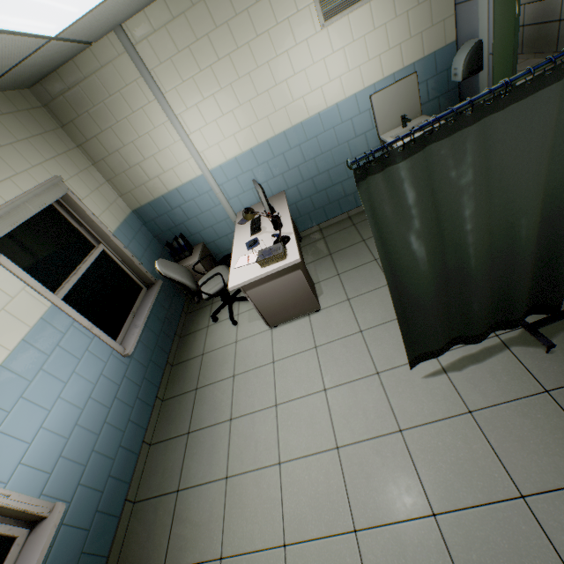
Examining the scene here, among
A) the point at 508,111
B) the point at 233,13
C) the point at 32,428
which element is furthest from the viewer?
the point at 233,13

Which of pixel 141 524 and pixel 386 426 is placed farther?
pixel 141 524

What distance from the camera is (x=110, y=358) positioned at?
298cm

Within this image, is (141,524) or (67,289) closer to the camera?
(141,524)

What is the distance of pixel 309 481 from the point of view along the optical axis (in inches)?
83.7

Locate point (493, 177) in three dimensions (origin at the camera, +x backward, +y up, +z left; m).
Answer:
(-1.41, 0.52, -1.05)

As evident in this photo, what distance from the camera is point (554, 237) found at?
5.52ft

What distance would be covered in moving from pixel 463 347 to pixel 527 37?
25.5ft

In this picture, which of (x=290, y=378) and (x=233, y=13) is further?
(x=233, y=13)

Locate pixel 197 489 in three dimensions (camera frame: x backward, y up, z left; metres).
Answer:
(-2.45, -1.80, 0.73)

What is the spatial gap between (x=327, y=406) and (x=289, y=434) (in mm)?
404

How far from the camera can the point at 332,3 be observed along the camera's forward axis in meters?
3.07

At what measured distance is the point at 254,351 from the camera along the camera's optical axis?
3350 millimetres

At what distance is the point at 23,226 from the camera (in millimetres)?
2830

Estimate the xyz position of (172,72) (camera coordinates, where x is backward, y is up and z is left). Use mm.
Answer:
(-3336, 2476, 1298)

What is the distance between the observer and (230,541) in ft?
6.78

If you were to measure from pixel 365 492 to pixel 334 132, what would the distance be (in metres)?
3.98

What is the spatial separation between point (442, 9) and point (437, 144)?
130 inches

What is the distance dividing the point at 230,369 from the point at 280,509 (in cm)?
151

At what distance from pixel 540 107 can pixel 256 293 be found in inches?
98.4

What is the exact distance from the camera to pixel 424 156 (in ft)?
4.22

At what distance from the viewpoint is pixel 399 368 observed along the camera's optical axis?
2.46 meters

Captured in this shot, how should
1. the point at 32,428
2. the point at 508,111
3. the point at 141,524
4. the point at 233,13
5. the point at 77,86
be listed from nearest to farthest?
the point at 508,111 → the point at 32,428 → the point at 141,524 → the point at 233,13 → the point at 77,86
